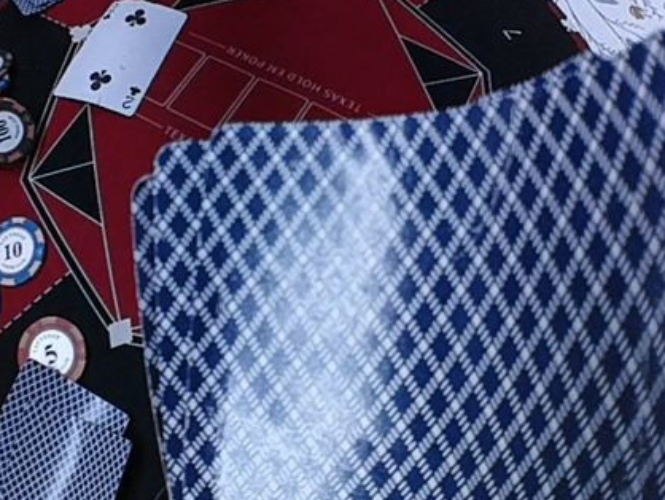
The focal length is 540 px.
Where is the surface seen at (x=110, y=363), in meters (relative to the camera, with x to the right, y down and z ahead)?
(-0.110, 0.059, 0.253)

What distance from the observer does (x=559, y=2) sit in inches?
14.17

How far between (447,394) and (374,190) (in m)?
0.025

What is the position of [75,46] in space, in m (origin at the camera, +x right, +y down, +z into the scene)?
(-0.171, -0.131, 0.312)

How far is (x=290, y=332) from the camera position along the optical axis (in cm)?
6.4

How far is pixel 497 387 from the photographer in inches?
2.25

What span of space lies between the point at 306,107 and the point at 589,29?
0.755 ft

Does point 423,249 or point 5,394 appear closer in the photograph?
point 423,249

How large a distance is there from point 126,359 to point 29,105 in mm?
174

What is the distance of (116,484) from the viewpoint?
22.3 cm

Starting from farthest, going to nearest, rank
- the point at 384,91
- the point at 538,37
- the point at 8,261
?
the point at 538,37, the point at 384,91, the point at 8,261

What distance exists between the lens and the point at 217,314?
6.6 centimetres

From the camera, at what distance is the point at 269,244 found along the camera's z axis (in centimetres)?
6.5

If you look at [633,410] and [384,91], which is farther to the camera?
[384,91]

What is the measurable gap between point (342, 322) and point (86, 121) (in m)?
0.289

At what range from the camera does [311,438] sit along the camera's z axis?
0.062m

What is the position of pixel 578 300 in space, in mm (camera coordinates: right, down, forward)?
(26, 6, 54)

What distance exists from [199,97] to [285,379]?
0.274 metres

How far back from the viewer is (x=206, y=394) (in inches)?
2.58

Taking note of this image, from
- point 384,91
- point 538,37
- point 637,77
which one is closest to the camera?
point 637,77

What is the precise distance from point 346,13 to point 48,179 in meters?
0.216

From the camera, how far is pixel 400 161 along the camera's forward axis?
62 mm

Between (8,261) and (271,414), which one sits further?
(8,261)
